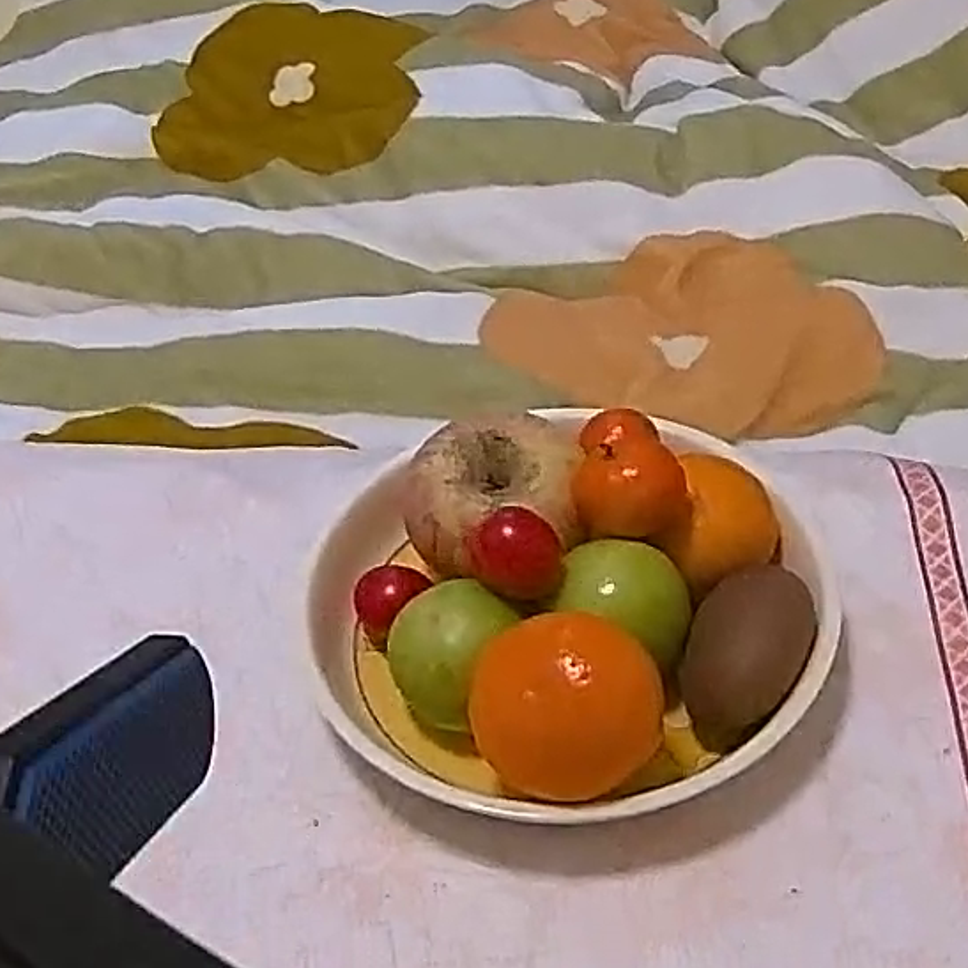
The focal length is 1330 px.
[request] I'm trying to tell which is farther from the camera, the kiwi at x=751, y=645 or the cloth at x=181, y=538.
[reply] I'd go with the cloth.
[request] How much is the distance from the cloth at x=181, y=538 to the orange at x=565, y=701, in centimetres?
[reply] Best guess: 23 centimetres.
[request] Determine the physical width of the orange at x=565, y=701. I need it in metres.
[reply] 0.06 metres
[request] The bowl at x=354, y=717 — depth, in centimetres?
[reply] It's about 44 centimetres away.
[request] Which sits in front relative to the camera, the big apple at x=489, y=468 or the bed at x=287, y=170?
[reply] The big apple sits closer.
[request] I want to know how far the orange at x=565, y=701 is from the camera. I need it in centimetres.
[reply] It's about 39 centimetres away.
